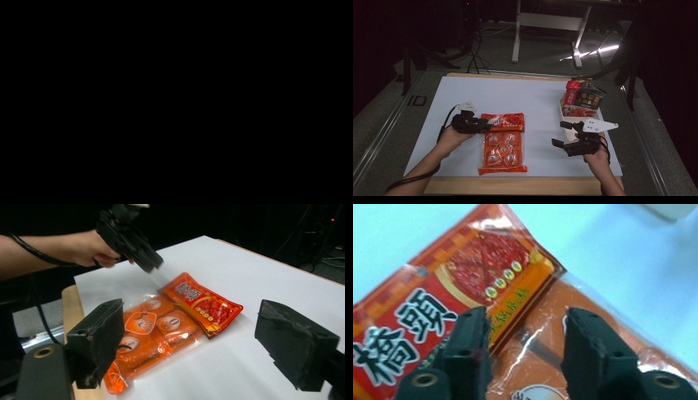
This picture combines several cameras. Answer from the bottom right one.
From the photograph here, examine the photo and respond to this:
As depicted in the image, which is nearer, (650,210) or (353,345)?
(353,345)

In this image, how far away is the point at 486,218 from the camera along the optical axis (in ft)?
0.782

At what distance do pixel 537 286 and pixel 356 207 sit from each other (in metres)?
0.158

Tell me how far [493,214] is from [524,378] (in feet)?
0.446

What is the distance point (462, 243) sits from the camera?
0.222m

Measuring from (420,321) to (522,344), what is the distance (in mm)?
66

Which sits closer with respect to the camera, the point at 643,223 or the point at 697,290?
the point at 697,290

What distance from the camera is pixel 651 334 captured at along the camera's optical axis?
10.08 inches

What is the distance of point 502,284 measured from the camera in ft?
0.712

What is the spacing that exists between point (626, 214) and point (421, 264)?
0.245m

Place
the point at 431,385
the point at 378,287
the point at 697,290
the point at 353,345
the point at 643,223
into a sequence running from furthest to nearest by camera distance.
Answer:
the point at 643,223 > the point at 697,290 > the point at 378,287 > the point at 353,345 > the point at 431,385

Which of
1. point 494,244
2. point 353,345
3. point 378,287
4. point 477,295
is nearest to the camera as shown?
point 353,345

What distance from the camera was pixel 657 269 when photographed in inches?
12.17

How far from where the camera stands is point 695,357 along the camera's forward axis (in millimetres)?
257

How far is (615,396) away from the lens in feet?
0.255

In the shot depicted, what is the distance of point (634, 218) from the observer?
0.351 meters

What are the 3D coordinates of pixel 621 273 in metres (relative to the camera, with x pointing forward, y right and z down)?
(0.289, 0.088, -0.026)

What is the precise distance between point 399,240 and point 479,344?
0.179 meters

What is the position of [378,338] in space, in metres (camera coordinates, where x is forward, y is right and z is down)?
(0.167, -0.086, 0.021)

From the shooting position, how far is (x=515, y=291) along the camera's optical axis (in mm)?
216

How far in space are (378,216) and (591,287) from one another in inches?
7.29

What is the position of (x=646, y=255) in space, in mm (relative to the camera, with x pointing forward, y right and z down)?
(317, 121, -46)

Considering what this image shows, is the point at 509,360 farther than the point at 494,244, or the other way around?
the point at 494,244
